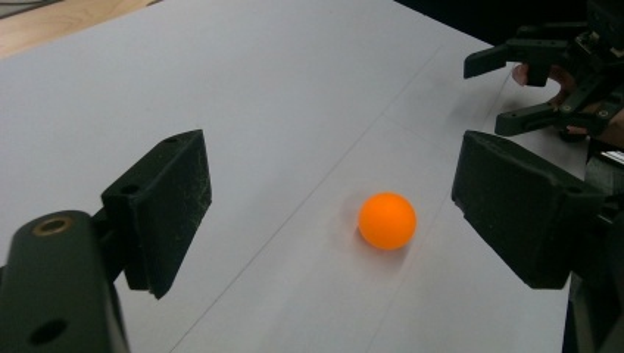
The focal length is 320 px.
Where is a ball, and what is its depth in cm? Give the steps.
Position in the image: (386, 221)
Opposite edges: (386, 191), (386, 250)
Span in the image = 250 - 191 = 59 px
Actual span ≈ 4.0 cm
Distance = focal length × actual span / span in the image = 320 × 4.0 / 59 = 21.7 cm
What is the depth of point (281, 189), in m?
0.25
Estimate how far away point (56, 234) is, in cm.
6.1
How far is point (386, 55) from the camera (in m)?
0.40
